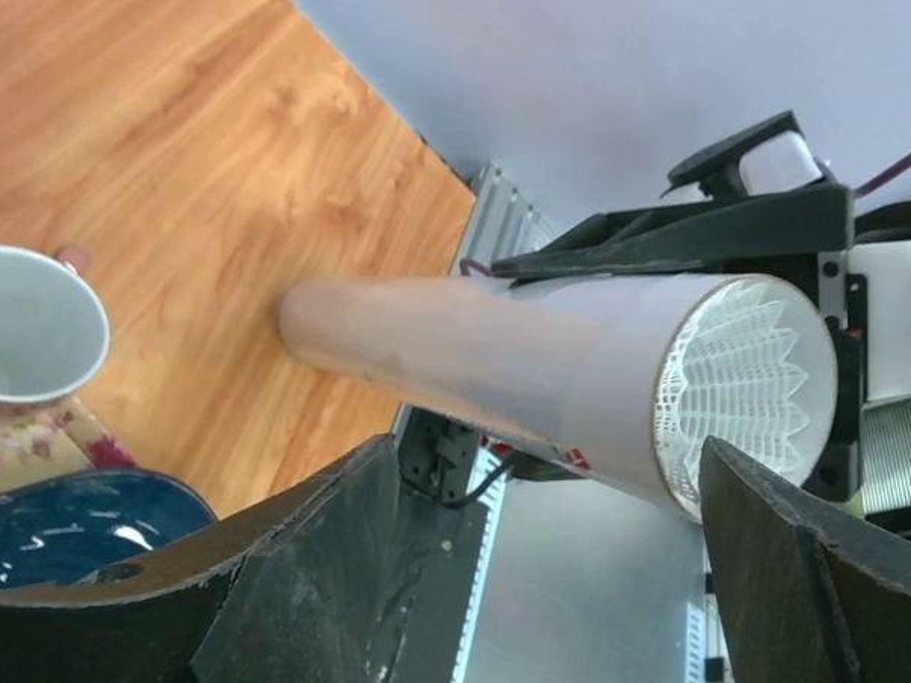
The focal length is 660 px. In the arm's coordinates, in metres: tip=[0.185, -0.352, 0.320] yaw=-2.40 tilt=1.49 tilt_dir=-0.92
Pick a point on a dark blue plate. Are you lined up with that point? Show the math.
Dark blue plate: at (35, 535)
Spot straight below the gripper: (85, 616)
Offset right in the picture ≈ -0.039 m
Offset up in the picture ≈ 0.027 m
Picture right, in the arm's axes = (cos(yaw), sin(yaw)) = (cos(-2.40), sin(-2.40)) = (-0.737, -0.675)
Picture up, in the arm's axes = (-sin(yaw), cos(yaw)) = (0.675, -0.737)
Move = offset right × picture right + offset up × picture up = -0.039 × (-0.737, -0.675) + 0.027 × (0.675, -0.737) = (0.047, 0.006) m
New position = tip + move = (0.185, -0.352) + (0.047, 0.006) = (0.232, -0.346) m
Length of the move = √(0.047² + 0.006²) = 0.047 m
Lined up (within 0.02 m)? 0.047 ≥ 0.02, so no
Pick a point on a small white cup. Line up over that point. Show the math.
Small white cup: at (5, 324)
Spot straight below the gripper: (85, 616)
Offset right in the picture ≈ -0.087 m
Offset up in the picture ≈ 0.111 m
Picture right, in the arm's axes = (cos(yaw), sin(yaw)) = (cos(-2.40), sin(-2.40)) = (-0.737, -0.675)
Picture up, in the arm's axes = (-sin(yaw), cos(yaw)) = (0.675, -0.737)
Move = offset right × picture right + offset up × picture up = -0.087 × (-0.737, -0.675) + 0.111 × (0.675, -0.737) = (0.139, -0.023) m
New position = tip + move = (0.185, -0.352) + (0.139, -0.023) = (0.324, -0.375) m
Length of the move = √(0.139² + (-0.023)²) = 0.141 m
Lined up before the move (within 0.02 m)? 0.141 ≥ 0.02, so no
